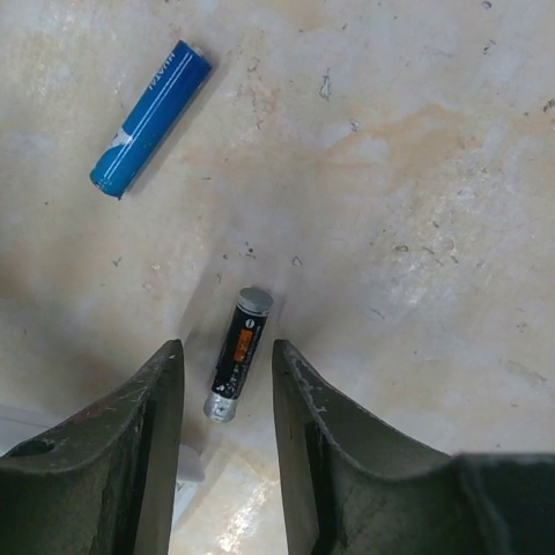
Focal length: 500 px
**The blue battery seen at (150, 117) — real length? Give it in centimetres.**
4.2 cm.

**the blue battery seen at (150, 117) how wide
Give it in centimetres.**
1.0 cm.

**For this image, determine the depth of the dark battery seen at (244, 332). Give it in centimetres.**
14.0 cm.

